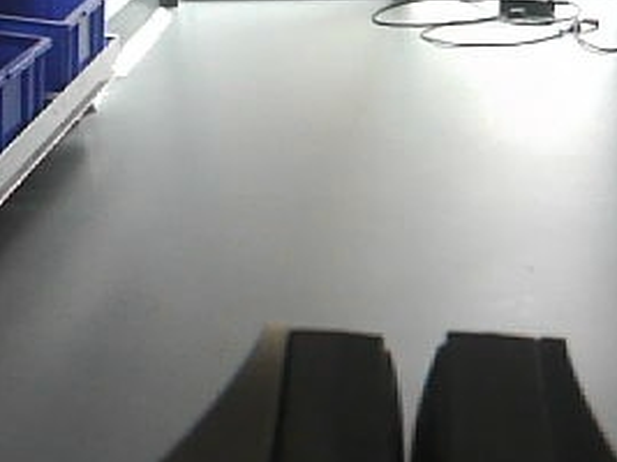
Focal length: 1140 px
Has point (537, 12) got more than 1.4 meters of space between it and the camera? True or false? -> True
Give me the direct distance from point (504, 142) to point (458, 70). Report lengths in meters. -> 0.536
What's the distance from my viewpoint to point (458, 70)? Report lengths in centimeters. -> 304.7
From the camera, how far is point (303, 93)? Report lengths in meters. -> 2.982
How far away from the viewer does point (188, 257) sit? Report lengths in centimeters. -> 217.6
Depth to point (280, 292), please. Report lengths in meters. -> 2.029
